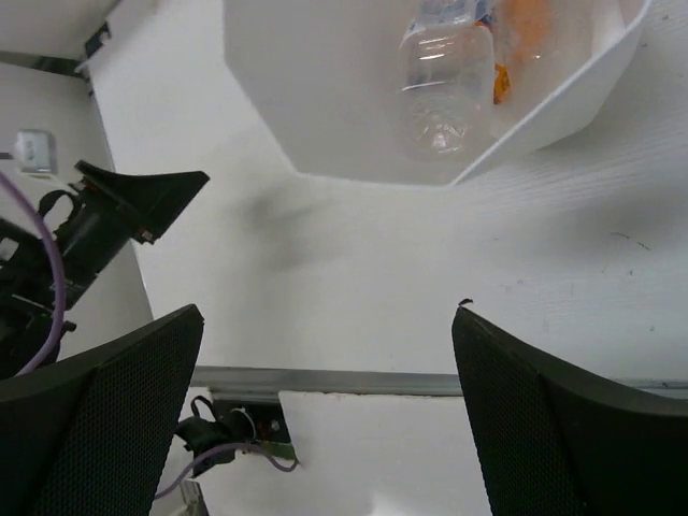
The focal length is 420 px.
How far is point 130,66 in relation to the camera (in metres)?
0.782

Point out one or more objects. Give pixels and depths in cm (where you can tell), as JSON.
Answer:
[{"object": "orange bottle", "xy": [527, 32], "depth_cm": 38.6}, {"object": "clear bottle", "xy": [446, 81]}]

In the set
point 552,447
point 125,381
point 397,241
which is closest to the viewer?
point 552,447

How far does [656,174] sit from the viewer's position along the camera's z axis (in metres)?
0.362

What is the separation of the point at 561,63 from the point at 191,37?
560 millimetres

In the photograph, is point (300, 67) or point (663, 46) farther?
point (663, 46)

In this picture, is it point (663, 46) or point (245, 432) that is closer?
point (663, 46)

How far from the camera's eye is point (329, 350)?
0.629m

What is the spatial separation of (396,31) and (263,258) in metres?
0.417

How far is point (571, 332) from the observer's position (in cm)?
42.8

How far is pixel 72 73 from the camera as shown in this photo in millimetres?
932

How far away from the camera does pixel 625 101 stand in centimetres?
36.5

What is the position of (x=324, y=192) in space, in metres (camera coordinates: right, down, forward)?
(-0.028, -0.098, 0.578)

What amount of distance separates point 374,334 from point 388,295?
64 mm

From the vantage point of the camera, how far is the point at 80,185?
41.6cm

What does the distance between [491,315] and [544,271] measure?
7.7 centimetres

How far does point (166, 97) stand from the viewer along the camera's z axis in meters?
0.739

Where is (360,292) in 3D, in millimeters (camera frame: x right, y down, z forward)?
(22, 39, 575)
